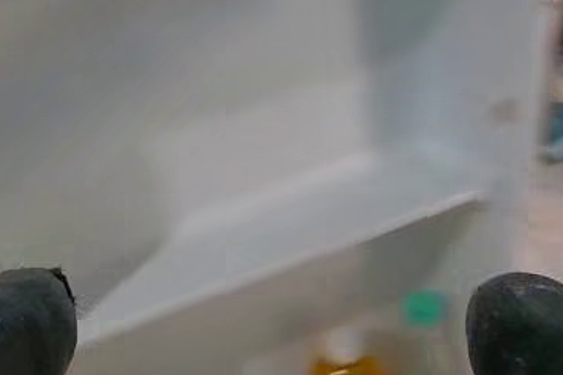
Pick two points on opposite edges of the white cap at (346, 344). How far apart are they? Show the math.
Actual size ≈ 3.4 cm
Opposite edges: (322, 344), (365, 344)
Size in pixels = 365 - 322 = 43 px
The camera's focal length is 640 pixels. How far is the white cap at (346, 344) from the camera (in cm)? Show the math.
Distance from the camera = focal length · actual size / size in pixels = 640 · 3.4 / 43 = 50.6 cm
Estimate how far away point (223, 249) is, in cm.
41.8
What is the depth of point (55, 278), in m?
0.100
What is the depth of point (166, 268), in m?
0.417
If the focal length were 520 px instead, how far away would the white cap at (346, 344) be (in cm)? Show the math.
Distance from the camera = focal length · actual size / size in pixels = 520 · 3.4 / 43 = 41.1 cm
